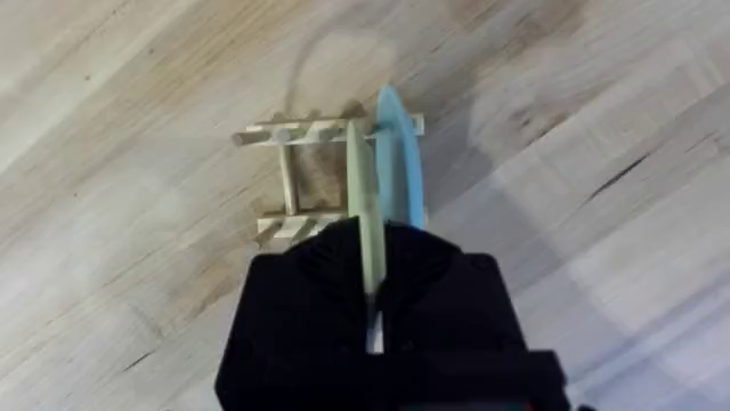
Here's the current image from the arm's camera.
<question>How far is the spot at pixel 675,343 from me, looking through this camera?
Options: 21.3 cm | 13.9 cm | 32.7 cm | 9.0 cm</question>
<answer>32.7 cm</answer>
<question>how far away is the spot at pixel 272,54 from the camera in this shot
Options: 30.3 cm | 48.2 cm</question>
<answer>30.3 cm</answer>
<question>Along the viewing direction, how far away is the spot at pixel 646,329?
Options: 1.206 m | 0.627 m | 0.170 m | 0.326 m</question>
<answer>0.326 m</answer>
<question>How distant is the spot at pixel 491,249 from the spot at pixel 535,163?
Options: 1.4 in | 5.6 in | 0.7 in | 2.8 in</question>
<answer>2.8 in</answer>
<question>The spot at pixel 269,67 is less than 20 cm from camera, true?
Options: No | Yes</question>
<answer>No</answer>
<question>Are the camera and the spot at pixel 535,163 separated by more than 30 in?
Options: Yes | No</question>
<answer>No</answer>
